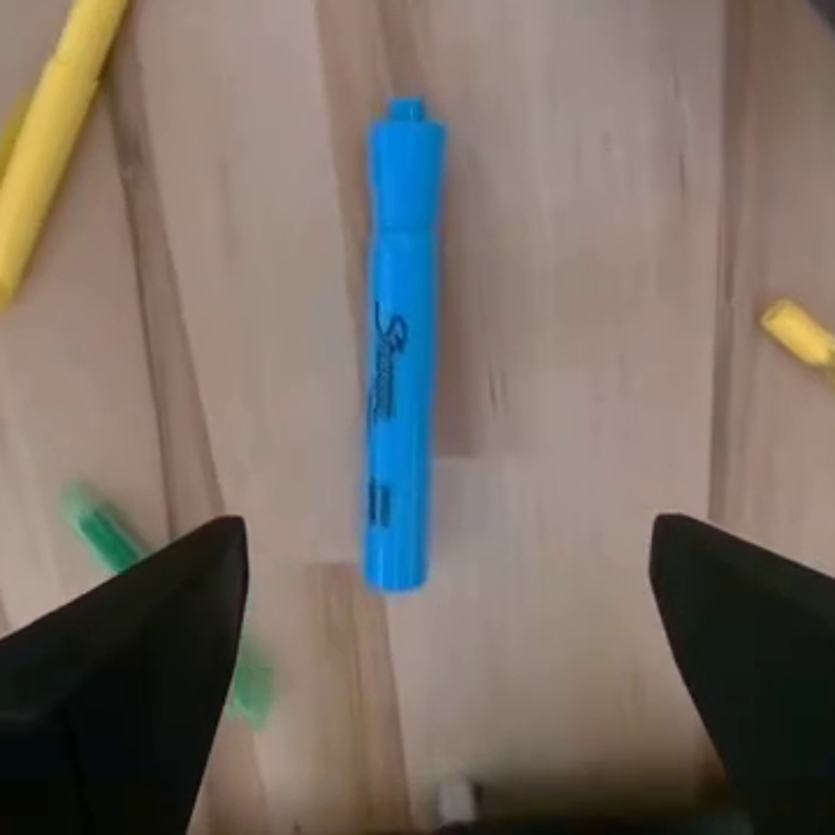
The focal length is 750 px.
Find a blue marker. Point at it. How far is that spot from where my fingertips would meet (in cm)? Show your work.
Where the fingertips would meet: pixel (459, 556), depth ≈ 11.0 cm
Blue marker: pixel (407, 161), depth ≈ 17.1 cm
Ahead = object depth - fingertip depth = 17.1 - 11.0 = 6.1 cm
Right of the fingertips ≈ -0.6 cm
Down from the fingertips ≈ -7.9 cm
Straight-line distance = √(ahead² + right² + down²) = √(6.1² + (-0.6)² + (-7.9)²) = 10.0 cm
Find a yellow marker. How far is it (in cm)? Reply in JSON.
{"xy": [19, 177], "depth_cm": 17.9}
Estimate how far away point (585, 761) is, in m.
0.236
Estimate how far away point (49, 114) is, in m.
0.175
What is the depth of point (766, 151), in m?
0.180
